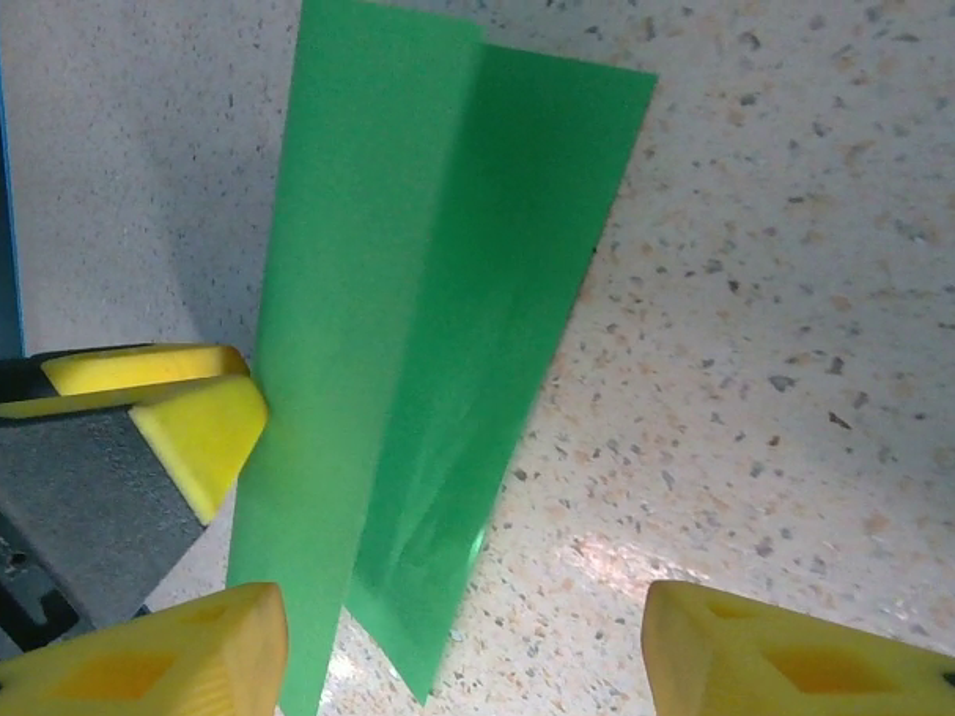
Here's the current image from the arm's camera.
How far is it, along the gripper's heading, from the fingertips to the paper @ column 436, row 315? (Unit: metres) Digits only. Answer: 0.104
